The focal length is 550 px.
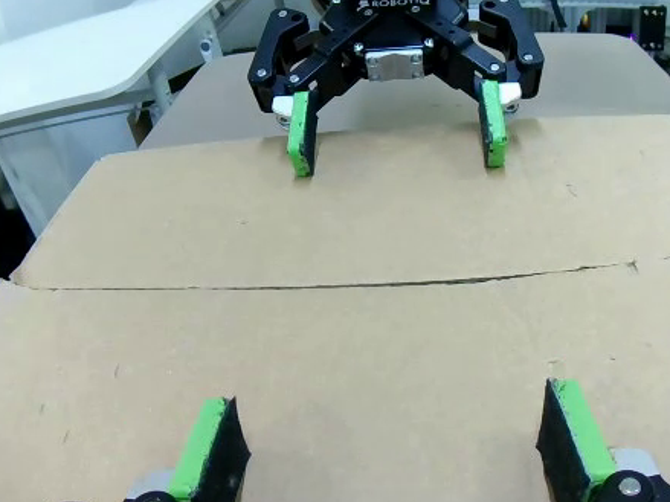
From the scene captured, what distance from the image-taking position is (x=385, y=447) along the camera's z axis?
0.148 m

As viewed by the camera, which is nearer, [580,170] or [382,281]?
[382,281]

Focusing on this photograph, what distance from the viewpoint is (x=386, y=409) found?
0.158 metres

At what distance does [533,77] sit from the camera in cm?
25.4

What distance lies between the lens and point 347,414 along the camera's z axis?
159mm

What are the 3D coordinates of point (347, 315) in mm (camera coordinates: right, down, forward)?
(4, 22, 190)

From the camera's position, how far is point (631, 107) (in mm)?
479

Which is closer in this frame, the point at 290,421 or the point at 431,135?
the point at 290,421

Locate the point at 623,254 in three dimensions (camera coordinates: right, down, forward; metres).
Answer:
(0.109, 0.002, 0.190)

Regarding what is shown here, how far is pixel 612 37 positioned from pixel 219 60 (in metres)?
0.534

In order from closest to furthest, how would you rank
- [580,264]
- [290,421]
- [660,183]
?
[290,421] → [580,264] → [660,183]

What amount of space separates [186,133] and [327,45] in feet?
1.062

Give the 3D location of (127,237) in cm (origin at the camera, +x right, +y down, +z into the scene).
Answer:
(-9.6, -0.6, 24.4)

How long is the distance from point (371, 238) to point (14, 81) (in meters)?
0.962

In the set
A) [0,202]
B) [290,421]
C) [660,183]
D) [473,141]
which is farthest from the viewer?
[0,202]

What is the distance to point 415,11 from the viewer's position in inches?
10.88

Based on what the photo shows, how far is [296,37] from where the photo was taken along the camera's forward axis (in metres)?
0.288

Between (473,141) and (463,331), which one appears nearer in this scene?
(463,331)

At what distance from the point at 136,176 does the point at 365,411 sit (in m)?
0.197

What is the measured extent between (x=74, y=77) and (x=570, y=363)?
0.890 m

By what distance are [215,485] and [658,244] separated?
178 millimetres

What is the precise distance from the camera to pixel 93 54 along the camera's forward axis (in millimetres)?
898

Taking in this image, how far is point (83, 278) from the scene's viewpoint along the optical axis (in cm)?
22.6
